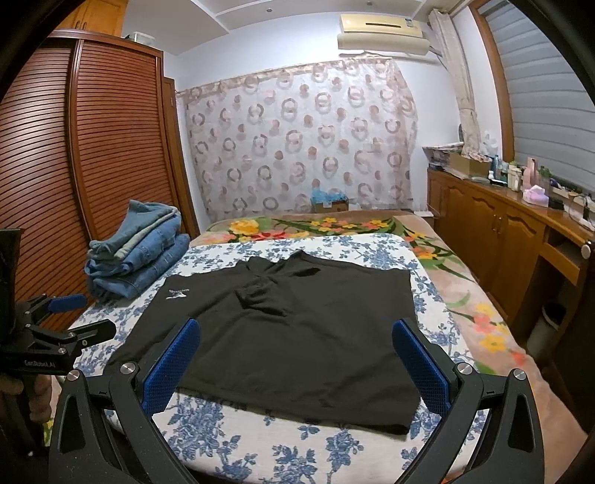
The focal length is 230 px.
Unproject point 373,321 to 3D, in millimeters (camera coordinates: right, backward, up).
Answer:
(60, -168, -49)

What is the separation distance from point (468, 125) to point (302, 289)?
6.816 ft

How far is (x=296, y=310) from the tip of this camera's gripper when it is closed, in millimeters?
65

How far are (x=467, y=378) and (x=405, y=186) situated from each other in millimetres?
2119

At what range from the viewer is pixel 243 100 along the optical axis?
1781 mm

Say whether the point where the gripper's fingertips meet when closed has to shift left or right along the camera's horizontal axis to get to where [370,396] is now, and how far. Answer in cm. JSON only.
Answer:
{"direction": "right", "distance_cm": 4.2}

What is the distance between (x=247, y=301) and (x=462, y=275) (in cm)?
76.5

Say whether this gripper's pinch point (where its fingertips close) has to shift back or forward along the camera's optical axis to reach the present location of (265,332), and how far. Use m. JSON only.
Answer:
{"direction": "forward", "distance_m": 0.045}

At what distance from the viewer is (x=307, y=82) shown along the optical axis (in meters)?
1.637

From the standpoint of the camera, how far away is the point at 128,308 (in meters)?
0.219

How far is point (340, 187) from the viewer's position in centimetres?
197.8

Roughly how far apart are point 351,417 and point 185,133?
260.4cm

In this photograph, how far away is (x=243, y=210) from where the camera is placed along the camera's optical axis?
2226 millimetres

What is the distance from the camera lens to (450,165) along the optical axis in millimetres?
1446

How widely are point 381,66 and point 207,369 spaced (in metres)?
2.342

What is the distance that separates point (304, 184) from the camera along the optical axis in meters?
2.031

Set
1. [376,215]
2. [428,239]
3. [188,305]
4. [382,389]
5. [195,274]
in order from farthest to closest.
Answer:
[376,215]
[428,239]
[195,274]
[188,305]
[382,389]

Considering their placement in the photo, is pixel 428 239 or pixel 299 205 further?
pixel 299 205

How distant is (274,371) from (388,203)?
2.058 meters

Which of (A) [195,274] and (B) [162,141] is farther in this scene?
(B) [162,141]

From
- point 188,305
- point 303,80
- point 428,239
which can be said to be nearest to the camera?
point 188,305

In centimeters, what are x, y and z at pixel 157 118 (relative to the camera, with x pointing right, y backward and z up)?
(-82.3, -104.2, 83.4)

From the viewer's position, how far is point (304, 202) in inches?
82.26

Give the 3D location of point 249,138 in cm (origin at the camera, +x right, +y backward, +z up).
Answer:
(-41.2, -193.4, 110.0)

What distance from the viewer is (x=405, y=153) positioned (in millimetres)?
1735

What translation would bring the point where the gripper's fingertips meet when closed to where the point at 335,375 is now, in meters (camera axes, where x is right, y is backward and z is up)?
(0.025, -0.001, -0.036)
